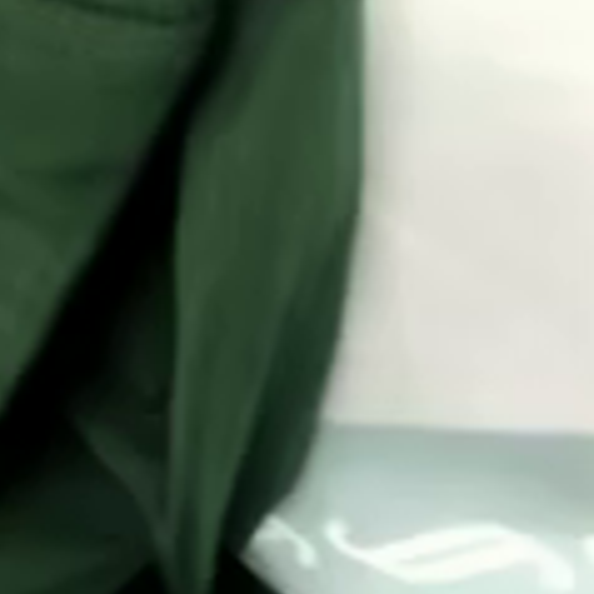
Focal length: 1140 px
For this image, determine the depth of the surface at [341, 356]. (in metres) 0.151
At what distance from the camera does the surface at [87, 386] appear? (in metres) 0.163
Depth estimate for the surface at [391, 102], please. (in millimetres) 136
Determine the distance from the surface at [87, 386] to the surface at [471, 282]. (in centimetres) 5.7
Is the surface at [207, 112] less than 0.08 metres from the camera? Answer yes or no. No
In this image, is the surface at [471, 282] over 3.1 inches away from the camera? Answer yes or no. Yes
